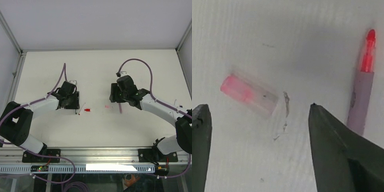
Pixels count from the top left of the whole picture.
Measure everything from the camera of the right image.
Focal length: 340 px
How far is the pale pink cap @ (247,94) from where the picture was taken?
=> 23.1 cm
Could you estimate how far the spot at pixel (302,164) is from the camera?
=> 23.9 cm
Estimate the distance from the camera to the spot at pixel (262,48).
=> 22.5 cm
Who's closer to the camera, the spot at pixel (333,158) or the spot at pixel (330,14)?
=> The spot at pixel (333,158)
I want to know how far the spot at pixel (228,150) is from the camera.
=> 24.7 cm
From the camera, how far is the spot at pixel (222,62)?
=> 23.3 cm
